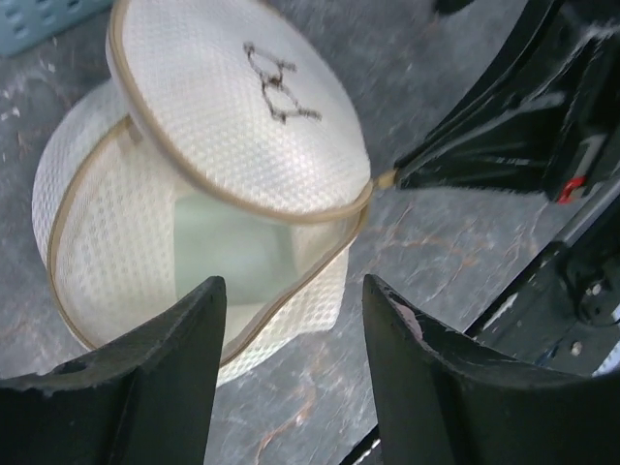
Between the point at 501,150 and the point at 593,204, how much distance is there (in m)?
0.240

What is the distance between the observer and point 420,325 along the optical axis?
3.89 inches

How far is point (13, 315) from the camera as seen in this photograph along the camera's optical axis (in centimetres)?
21.1

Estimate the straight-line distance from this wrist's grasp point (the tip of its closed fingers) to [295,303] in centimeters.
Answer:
5.7

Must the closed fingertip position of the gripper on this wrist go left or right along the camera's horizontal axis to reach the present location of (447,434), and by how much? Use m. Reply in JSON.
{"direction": "right", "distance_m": 0.028}

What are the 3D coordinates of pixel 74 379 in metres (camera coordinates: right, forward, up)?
(-0.036, 0.063, -0.022)

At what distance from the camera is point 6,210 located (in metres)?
0.213

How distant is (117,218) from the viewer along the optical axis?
18.2 centimetres

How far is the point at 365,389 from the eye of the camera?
29.0 cm

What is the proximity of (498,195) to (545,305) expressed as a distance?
105 mm

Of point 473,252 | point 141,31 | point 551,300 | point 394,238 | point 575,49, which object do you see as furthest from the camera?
point 551,300

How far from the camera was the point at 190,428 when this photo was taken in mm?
97

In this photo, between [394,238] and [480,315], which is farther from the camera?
[480,315]

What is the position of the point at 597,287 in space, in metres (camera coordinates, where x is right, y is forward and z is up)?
(0.253, 0.373, -0.048)

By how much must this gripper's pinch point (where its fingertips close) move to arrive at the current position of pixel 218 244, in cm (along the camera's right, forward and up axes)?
(-3.9, 5.6, 1.3)

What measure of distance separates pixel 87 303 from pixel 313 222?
0.354 ft

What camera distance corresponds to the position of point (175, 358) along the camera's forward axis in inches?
3.41

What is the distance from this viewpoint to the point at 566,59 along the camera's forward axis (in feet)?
0.567

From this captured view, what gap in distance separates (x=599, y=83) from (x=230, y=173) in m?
0.162

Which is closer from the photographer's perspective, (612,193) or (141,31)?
(141,31)

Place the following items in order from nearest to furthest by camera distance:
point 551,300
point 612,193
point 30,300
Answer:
1. point 30,300
2. point 551,300
3. point 612,193

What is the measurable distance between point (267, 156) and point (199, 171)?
0.122ft

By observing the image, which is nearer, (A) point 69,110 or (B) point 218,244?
(B) point 218,244

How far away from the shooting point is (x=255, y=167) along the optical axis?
194 mm

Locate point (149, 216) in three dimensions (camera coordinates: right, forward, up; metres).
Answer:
(-0.073, 0.188, 0.007)

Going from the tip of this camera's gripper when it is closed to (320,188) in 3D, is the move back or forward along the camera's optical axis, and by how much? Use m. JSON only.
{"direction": "forward", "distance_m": 0.065}

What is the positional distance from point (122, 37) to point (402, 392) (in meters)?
0.183
